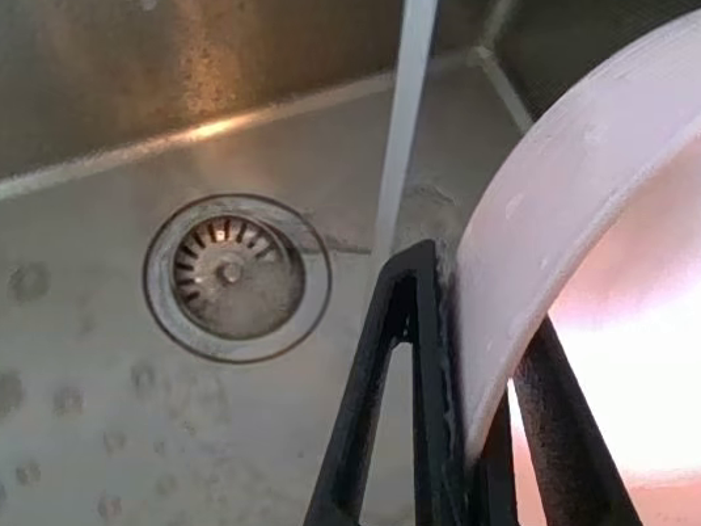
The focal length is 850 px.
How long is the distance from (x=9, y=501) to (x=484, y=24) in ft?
1.375

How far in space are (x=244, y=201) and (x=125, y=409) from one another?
151 millimetres

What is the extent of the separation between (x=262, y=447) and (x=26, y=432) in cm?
13.3

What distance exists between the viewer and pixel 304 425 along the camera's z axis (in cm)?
49.8

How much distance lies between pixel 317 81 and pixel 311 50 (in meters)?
0.034

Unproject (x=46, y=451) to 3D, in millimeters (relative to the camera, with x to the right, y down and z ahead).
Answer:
(-171, 106, 475)

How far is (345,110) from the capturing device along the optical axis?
1.918 feet

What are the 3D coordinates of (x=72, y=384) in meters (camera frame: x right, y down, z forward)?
(-0.161, 0.071, 0.492)

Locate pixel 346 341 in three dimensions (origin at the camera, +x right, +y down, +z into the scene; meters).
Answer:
(-0.002, 0.049, 0.523)

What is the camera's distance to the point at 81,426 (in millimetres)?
484

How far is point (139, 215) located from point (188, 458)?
15.6 centimetres

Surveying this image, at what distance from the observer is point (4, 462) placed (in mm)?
471

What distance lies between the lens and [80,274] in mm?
518

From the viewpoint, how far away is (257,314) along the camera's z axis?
523mm

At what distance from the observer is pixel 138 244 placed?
0.531 m

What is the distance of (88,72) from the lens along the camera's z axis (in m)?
0.479

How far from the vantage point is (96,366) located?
0.499m

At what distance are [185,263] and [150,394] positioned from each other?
8.5 cm
